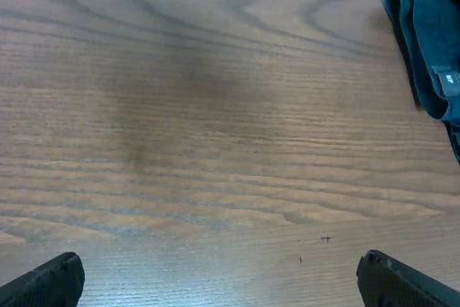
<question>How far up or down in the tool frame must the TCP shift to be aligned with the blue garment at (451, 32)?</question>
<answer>up 2.4 inches</answer>
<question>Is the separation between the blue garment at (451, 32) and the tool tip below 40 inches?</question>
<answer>yep</answer>
